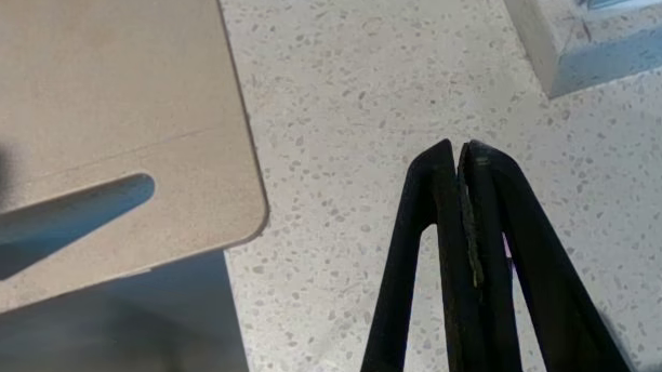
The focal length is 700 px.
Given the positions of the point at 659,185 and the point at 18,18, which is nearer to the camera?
the point at 659,185

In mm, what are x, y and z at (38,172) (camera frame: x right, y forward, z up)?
(-141, 352, 7)

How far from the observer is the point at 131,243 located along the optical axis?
0.331m

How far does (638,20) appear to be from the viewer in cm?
28.7

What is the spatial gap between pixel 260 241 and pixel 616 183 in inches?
6.44

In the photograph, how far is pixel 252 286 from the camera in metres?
0.315

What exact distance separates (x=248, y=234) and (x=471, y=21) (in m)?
0.152

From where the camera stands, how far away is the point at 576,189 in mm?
306

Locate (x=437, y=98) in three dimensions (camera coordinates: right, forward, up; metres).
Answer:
(0.051, 0.332, 0.042)

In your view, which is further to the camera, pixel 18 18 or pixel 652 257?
pixel 18 18

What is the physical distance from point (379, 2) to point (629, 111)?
0.135 meters

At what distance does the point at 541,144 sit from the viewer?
31.6 centimetres

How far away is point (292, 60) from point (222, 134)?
2.02 inches

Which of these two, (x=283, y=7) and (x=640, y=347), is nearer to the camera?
(x=640, y=347)

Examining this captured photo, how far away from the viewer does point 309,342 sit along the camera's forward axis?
0.302 metres

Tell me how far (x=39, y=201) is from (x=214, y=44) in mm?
114

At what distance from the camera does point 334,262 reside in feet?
1.025

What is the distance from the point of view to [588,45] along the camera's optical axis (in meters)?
0.289

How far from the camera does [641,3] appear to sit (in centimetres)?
28.8

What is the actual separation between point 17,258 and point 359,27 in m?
0.197

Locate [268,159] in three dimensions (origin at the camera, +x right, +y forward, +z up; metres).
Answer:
(-0.029, 0.335, 0.013)
